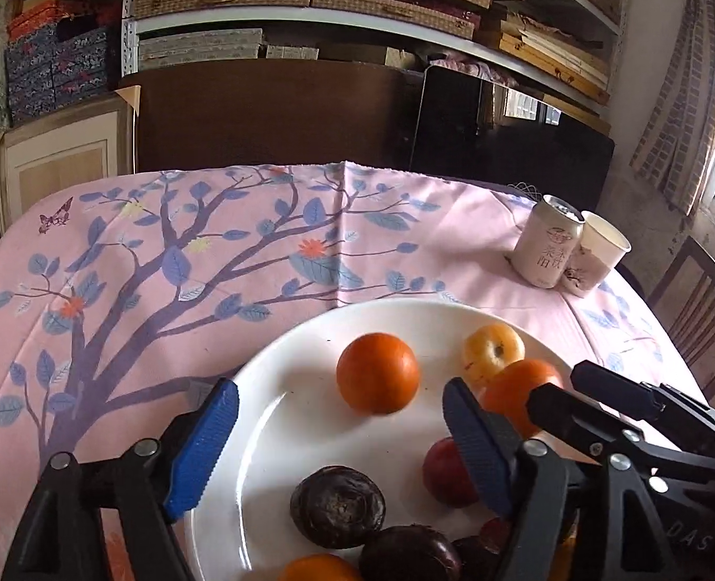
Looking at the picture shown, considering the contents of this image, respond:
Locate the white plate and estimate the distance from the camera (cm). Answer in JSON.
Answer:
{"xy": [264, 427], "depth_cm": 15.0}

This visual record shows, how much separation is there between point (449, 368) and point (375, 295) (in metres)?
0.089

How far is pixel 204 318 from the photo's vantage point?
0.218 metres

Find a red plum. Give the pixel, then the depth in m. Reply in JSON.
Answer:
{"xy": [444, 471], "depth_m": 0.130}

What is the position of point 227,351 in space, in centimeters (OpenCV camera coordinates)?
(-8.6, 4.1, 20.1)

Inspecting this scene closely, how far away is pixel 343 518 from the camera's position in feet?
0.369

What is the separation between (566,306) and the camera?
306 mm

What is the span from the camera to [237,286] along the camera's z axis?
0.817ft

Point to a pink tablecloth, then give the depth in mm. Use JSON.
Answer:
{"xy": [186, 269], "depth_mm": 252}

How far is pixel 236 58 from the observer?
2.468 feet

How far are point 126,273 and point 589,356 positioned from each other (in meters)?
0.435

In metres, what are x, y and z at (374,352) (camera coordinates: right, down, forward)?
(0.009, 0.030, 0.156)

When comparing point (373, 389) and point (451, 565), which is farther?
point (373, 389)

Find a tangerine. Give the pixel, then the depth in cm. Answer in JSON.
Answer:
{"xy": [378, 372], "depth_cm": 15.2}

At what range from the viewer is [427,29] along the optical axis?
0.775 meters

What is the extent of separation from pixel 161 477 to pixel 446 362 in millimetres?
189

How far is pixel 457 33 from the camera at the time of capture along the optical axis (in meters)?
0.781

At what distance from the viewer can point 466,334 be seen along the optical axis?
0.715 ft

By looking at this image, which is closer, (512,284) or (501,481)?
(501,481)

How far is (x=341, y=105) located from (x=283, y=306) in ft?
2.830

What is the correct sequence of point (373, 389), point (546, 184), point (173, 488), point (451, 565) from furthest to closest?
point (546, 184) → point (373, 389) → point (451, 565) → point (173, 488)
